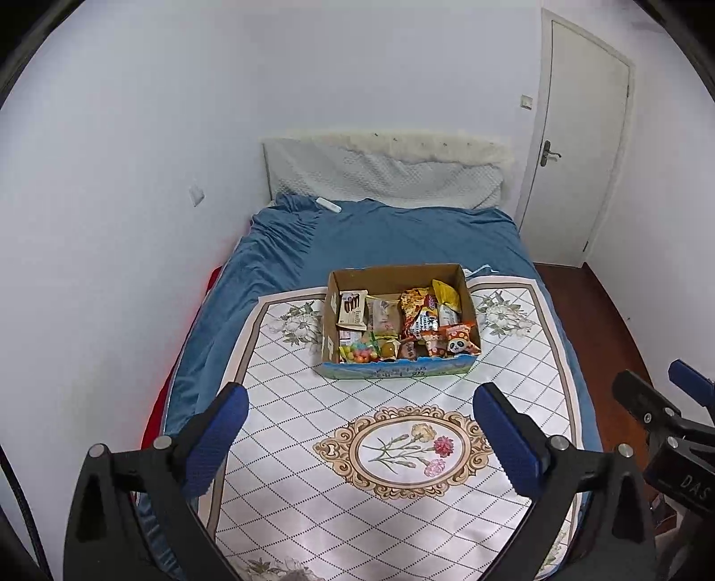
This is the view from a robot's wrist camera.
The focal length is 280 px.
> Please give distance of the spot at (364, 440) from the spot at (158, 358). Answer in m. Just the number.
0.714
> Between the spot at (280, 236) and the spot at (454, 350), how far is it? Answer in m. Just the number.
1.055
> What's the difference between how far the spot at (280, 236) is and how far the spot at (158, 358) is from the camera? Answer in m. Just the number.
0.582
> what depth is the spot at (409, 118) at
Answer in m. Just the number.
1.321
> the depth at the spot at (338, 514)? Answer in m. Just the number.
0.391
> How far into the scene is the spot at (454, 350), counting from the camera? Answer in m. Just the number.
0.525
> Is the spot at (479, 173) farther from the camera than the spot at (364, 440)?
Yep.
